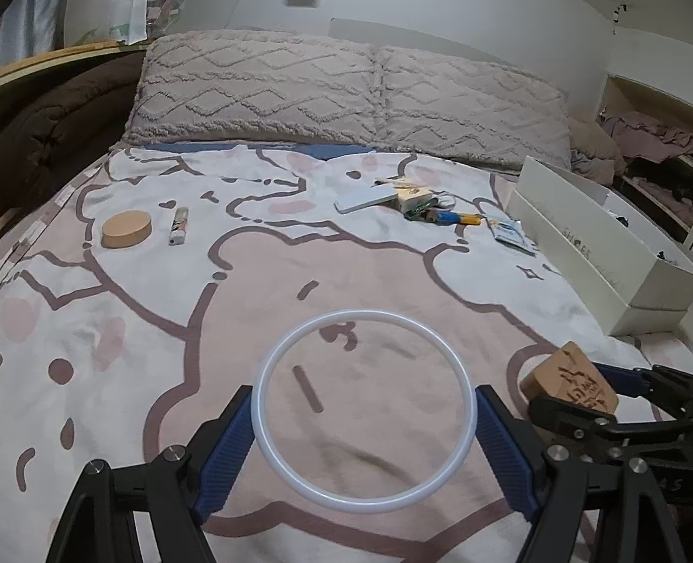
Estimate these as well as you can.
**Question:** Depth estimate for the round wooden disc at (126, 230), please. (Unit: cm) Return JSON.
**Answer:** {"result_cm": 28.8}

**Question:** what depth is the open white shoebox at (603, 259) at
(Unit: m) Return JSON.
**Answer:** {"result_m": 0.288}

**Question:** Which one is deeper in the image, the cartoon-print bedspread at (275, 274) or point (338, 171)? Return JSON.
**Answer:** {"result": "point (338, 171)"}

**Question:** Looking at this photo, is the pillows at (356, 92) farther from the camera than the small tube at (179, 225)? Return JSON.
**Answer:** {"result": true}

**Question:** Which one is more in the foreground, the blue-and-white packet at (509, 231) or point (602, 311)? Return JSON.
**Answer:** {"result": "point (602, 311)"}

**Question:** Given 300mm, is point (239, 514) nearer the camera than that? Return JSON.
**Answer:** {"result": true}

